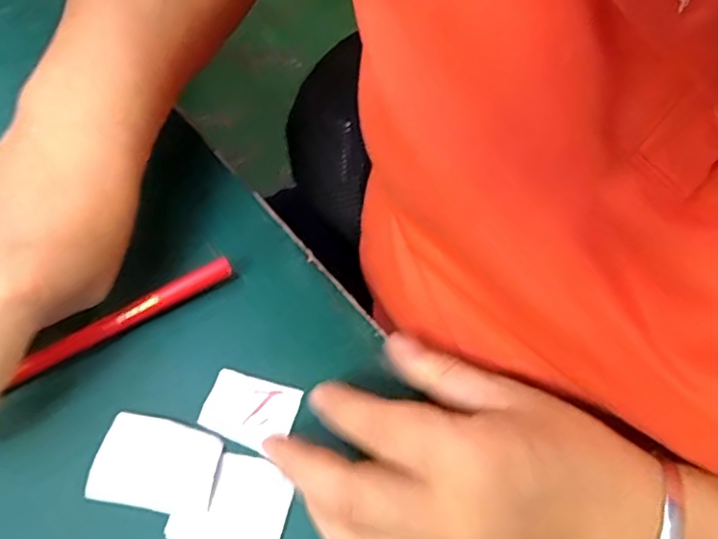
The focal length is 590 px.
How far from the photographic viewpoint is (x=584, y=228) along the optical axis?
202 mm

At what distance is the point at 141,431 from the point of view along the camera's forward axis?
0.265 meters

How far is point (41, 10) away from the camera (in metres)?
0.378

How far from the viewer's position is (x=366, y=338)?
0.291m

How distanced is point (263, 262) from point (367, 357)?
0.243 feet

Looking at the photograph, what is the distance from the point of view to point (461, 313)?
274 millimetres

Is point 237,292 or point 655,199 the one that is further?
point 237,292

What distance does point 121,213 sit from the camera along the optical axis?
9.92 inches

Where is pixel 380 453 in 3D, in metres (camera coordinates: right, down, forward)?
(0.008, 0.067, 0.215)

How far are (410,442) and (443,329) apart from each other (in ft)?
0.282

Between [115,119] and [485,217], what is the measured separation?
0.522ft

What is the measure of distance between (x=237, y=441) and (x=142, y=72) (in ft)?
0.552

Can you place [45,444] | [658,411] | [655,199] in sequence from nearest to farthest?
[655,199]
[658,411]
[45,444]

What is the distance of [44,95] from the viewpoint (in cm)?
25.0

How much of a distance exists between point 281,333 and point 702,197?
19.0 cm

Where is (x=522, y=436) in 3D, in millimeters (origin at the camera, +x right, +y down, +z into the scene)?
(57, 58, 206)

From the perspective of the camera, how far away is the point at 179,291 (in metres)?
0.284

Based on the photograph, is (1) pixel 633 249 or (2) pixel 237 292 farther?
(2) pixel 237 292

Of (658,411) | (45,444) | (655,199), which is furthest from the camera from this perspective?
(45,444)

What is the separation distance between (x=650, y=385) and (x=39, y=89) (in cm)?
26.9

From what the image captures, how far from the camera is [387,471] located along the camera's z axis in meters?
0.211

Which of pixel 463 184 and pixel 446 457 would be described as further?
pixel 463 184

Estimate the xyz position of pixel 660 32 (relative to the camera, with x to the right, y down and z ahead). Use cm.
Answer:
(7.3, -5.8, 14.4)
